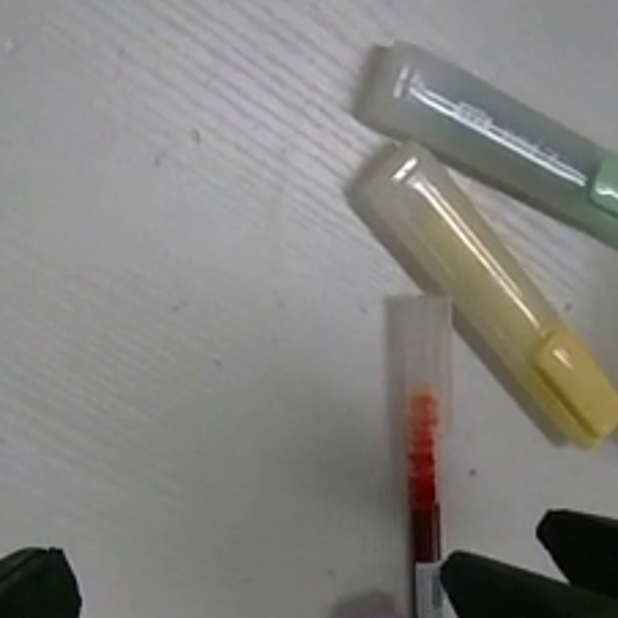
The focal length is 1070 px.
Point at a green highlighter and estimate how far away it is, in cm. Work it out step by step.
Location: (417, 97)
Edges: (508, 192), (546, 116)
Size in the image = sqrt((546 - 508)^2 + (192 - 116)^2) = 85 px
True size: about 2.5 cm
Depth = focal length * true size / size in the image = 1070 * 2.5 / 85 = 31.5 cm
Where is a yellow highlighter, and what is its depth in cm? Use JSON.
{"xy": [406, 195], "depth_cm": 30.7}
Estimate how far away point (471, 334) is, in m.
0.338
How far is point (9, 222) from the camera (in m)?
0.265
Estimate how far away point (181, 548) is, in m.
0.305
